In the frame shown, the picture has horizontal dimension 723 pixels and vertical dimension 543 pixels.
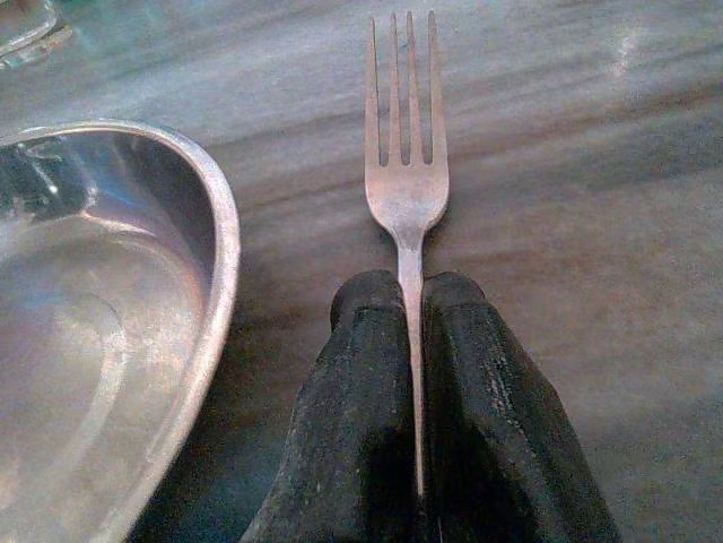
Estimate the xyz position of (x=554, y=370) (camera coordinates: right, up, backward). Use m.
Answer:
(0.034, -0.019, -0.081)

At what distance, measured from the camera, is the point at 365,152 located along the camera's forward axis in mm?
134

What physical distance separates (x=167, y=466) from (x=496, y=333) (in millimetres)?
55

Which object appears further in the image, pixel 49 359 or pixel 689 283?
pixel 49 359

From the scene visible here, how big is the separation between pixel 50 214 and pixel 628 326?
0.530 feet

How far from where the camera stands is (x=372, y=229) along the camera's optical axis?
0.120 metres

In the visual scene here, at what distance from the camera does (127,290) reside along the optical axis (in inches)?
4.99

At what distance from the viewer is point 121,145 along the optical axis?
0.123 meters

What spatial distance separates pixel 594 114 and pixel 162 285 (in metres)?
0.128

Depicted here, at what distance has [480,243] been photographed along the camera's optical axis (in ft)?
0.351

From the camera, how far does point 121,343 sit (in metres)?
0.117

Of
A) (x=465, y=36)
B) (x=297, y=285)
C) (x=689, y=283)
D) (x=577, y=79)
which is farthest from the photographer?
(x=465, y=36)

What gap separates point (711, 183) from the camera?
104 mm

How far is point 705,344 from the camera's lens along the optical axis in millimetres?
83

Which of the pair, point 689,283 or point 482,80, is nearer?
point 689,283

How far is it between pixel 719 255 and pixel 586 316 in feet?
0.103

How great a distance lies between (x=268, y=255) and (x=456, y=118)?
2.73 inches

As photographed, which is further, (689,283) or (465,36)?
(465,36)

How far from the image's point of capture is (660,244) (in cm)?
9.8

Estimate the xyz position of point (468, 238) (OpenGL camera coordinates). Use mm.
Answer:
(26, 6, -109)

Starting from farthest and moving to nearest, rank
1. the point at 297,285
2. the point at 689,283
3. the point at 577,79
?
1. the point at 577,79
2. the point at 297,285
3. the point at 689,283

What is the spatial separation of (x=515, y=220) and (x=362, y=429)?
2.83 inches

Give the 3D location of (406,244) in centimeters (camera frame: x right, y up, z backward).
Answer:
(1.2, 0.5, -11.6)
